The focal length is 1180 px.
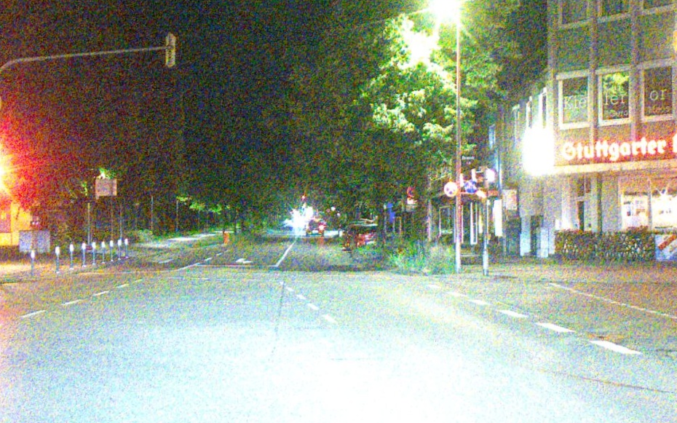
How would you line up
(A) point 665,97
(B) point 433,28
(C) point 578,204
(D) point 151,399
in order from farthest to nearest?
1. (C) point 578,204
2. (B) point 433,28
3. (A) point 665,97
4. (D) point 151,399

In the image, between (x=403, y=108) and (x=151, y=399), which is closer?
(x=151, y=399)

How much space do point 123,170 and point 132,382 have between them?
49193 millimetres

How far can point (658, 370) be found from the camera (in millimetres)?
12836

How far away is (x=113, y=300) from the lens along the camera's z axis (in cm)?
2273

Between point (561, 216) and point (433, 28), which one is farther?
point (561, 216)

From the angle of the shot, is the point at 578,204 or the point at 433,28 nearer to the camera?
the point at 433,28

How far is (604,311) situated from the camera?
70.5 ft

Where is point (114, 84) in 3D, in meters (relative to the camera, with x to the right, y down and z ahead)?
(-11.55, -6.26, 60.24)

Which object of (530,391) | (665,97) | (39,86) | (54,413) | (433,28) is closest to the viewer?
(54,413)

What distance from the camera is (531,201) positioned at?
170 feet

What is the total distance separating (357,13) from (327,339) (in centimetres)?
2652

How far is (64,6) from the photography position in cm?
5877

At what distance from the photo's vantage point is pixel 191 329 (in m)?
16.7

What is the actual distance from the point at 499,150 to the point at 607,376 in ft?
134

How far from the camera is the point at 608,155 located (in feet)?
129

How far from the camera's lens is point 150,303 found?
22.1 meters

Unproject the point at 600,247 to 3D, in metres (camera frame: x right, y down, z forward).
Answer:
(8.83, 1.15, 39.95)

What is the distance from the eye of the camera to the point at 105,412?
9.32 metres

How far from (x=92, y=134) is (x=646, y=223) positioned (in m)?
31.4

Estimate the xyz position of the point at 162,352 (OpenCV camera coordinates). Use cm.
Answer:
(-208, 158, 1381)

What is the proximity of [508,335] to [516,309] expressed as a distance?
536 cm

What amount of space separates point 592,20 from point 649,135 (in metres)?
4.30
